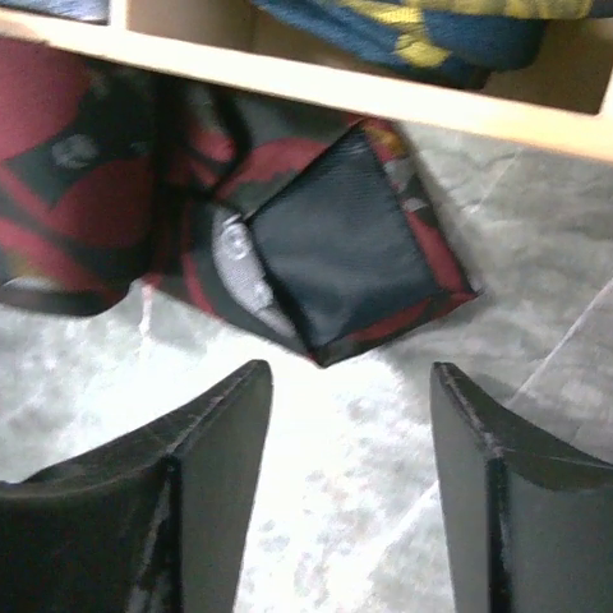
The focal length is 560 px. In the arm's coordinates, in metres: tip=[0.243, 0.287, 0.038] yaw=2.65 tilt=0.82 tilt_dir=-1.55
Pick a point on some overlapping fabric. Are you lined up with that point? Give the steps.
Overlapping fabric: at (446, 41)
Spot straight below the gripper: (386, 354)
Gap right in the picture ≈ 0.036 m
Gap up in the picture ≈ 0.073 m
Picture right, in the arm's axes = (cos(yaw), sin(yaw)) = (cos(2.65), sin(2.65)) = (-0.882, 0.472)
Picture up, in the arm's axes = (-sin(yaw), cos(yaw)) = (-0.472, -0.882)
Move = gap right · picture right + gap up · picture up = 0.036 · (-0.882, 0.472) + 0.073 · (-0.472, -0.882) = (-0.066, -0.047) m
Goal = tip + move = (0.243, 0.287) + (-0.066, -0.047) = (0.177, 0.240) m
Distance to move = √((-0.066)² + (-0.047)²) = 0.081 m
Lined up (within 0.02 m)? 0.081 ≥ 0.02, so no
